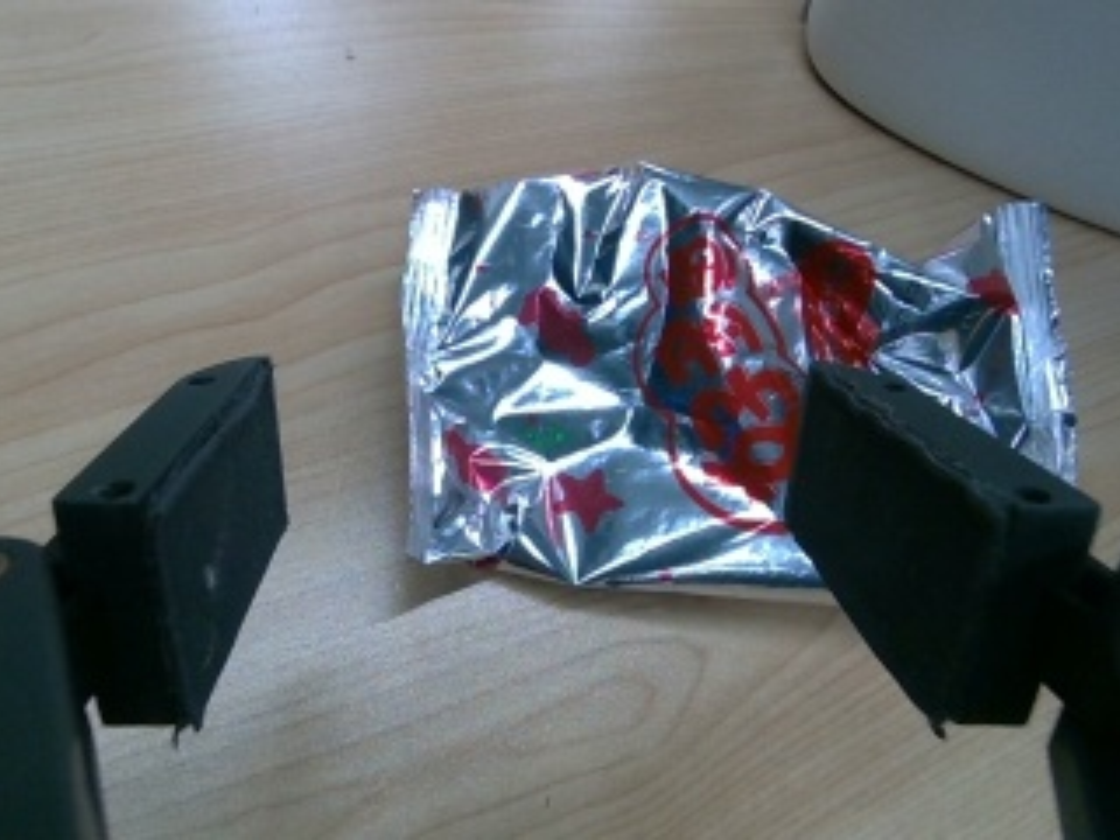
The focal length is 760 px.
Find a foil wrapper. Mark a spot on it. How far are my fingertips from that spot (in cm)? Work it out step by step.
Where the fingertips would meet: pixel (523, 387), depth ≈ 10.8 cm
Foil wrapper: pixel (631, 295), depth ≈ 17.1 cm
Ahead = object depth - fingertip depth = 17.1 - 10.8 = 6.3 cm
Right of the fingertips ≈ 2.7 cm
Down from the fingertips ≈ -2.4 cm
Distance = sqrt(ahead^2 + right^2 + down^2) = sqrt(6.3^2 + 2.7^2 + (-2.4)^2) = 7.3 cm
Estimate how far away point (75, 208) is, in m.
0.195
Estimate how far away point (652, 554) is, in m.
0.154
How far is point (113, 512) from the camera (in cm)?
7.0
